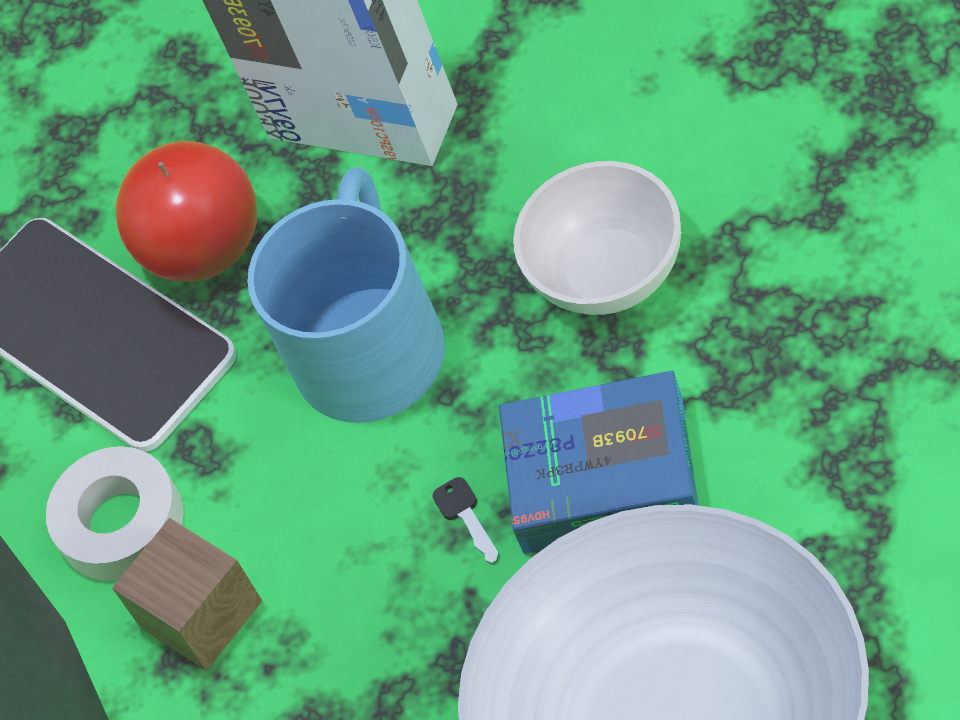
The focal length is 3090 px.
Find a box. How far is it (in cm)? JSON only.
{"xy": [595, 455], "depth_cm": 145.1}
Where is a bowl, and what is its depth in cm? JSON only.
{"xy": [598, 237], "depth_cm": 154.0}
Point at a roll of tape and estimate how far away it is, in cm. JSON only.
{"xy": [99, 486], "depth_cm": 151.9}
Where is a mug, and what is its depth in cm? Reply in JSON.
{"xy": [337, 288], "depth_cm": 154.9}
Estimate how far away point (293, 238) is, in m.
1.502
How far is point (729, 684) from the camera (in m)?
1.400
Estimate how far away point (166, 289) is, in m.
1.587
